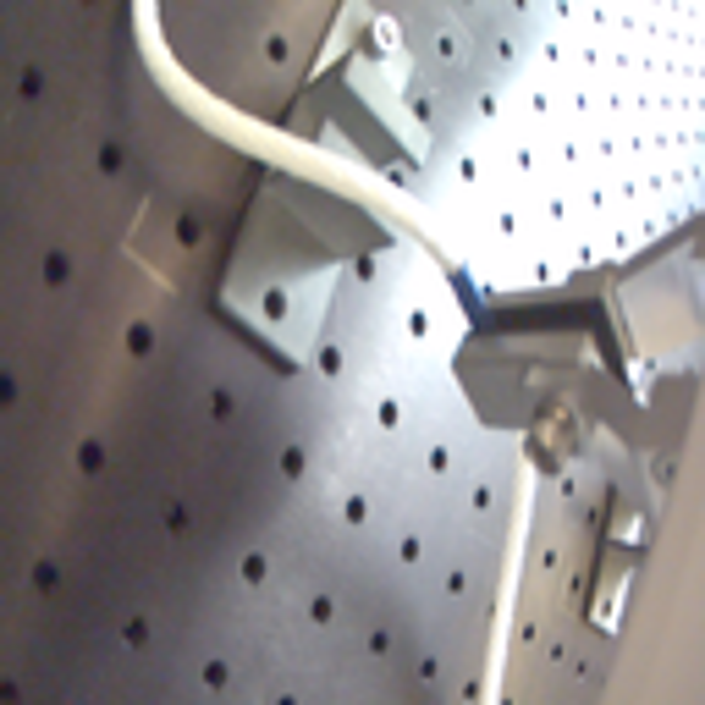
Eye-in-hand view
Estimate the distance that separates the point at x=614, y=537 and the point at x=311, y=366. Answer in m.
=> 0.168 metres
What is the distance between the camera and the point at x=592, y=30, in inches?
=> 10.1 inches
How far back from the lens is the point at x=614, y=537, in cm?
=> 24.6 centimetres
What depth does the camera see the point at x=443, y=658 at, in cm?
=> 19.0 centimetres
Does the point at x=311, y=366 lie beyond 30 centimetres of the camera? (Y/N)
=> N
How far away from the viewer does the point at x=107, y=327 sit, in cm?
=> 12.8 centimetres
